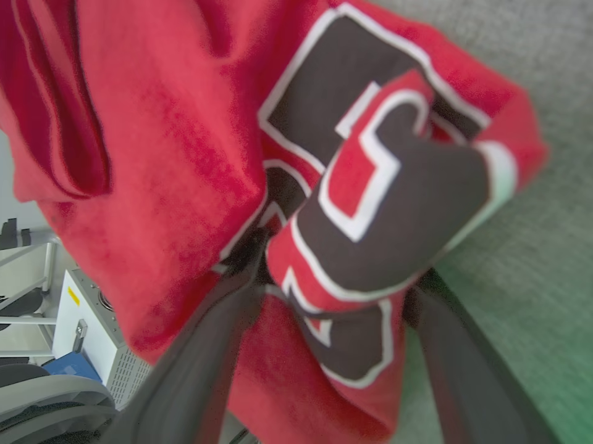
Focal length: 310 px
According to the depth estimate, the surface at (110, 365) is 21 inches from the camera.
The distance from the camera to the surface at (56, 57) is 5 inches.
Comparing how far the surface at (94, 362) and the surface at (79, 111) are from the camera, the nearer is the surface at (79, 111).
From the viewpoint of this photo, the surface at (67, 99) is 5 inches away.
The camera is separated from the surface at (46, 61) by 5 inches.
